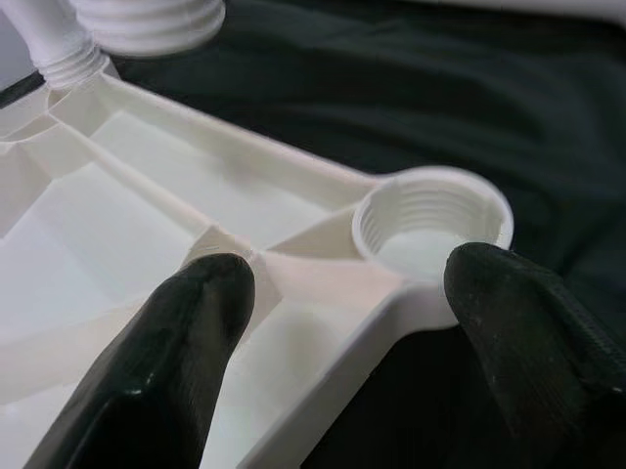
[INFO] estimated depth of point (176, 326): 6.3 cm
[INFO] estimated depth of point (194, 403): 6.4 cm
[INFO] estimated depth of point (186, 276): 7.9 cm
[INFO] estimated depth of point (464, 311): 9.1 cm
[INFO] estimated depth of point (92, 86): 31.6 cm
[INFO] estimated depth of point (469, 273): 9.0 cm
